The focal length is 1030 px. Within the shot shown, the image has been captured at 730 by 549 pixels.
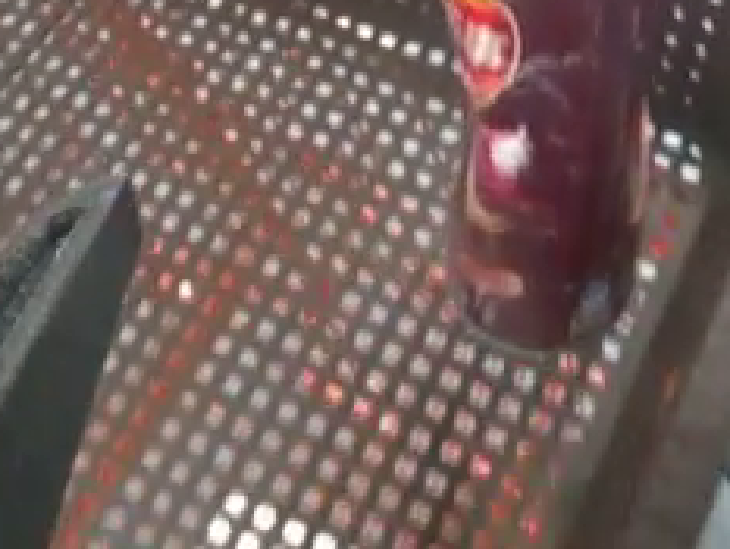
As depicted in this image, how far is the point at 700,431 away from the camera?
0.215 meters

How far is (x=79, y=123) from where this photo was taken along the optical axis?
0.380m

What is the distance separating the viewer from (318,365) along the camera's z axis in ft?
1.079

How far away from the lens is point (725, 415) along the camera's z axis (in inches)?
8.58

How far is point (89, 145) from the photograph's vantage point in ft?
1.234

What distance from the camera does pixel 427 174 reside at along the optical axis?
350mm

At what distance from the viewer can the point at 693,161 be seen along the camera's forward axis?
1.060ft

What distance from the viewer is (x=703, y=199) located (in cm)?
31.9

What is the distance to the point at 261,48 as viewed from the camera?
38.2cm
